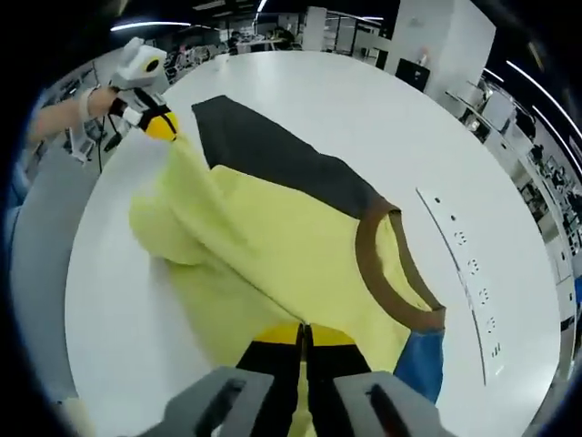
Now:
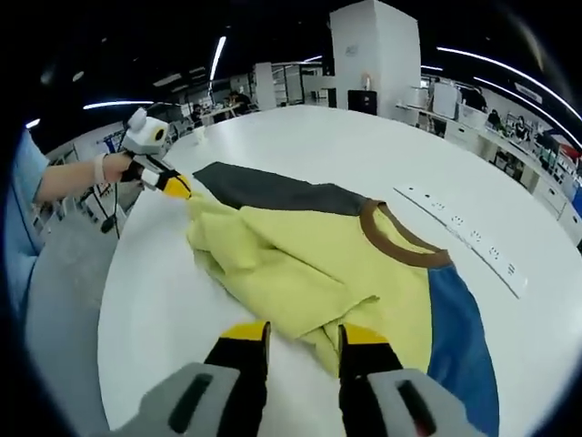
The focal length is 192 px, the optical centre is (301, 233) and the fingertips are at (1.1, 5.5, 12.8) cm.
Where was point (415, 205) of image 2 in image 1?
[434, 224]
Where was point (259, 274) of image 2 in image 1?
[197, 278]
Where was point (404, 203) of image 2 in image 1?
[422, 218]
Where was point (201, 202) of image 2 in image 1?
[180, 149]
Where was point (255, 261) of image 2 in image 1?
[196, 259]
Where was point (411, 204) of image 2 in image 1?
[431, 221]
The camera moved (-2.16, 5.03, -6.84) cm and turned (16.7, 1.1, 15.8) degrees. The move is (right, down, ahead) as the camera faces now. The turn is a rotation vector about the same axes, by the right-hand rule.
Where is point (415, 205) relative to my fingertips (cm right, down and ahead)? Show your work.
Match in image 1: (434, 224)
Lens distortion: noticeable, but triangulation still works here
Corrected for the turn = (434, 224) rotated by (-16.7, -1.1, -15.8) degrees = (429, 244)
Disparity in y = 244 - 205 = 39 px
Pixels from centre = 244 - 233 = 11 px
Depth = (focal length * move down - pixels from centre * move ahead) / disparity = (192 * 5.03 - 11 * (-6.84)) / 39 = (965.76 - (-75.24)) / 39 = 1041 / 39 = 26.7 cm
Right of the camera ≈ 18.2 cm
Down from the camera ≈ -4.6 cm
Offset = (right, down, depth) - fingertips = (18.2, -4.6, 26.7) - (1.1, 5.5, 12.8) = (17.1, -10.1, 13.9) cm
Between the fingers? no
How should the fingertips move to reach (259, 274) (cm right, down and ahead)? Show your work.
Match in image 1: (197, 278)
Lens distortion: noticeable, but triangulation still works here
Corrected for the turn = (197, 278) rotated by (-16.7, -1.1, -15.8) degrees = (204, 377)
Disparity in y = 377 - 274 = 103 px
Pixels from centre = 377 - 233 = 144 px
Depth = (focal length * move down - pixels from centre * move ahead) / disparity = (192 * 5.03 - 144 * (-6.84)) / 103 = (965.76 - (-984.96)) / 103 = 1950.72 / 103 = 18.9 cm
Right of the camera = (x - centre x) * depth / focal length = (259 - 301) * 18.9 / 192 = -4.1 cm
Down from the camera = (y - centre y) * depth / focal length = (274 - 233) * 18.9 / 192 = 4.0 cm
Offset = (right, down, depth) - fingertips = (-4.1, 4.0, 18.9) - (1.1, 5.5, 12.8) = (-5.2, -1.5, 6.1) cm
Between the fingers? no
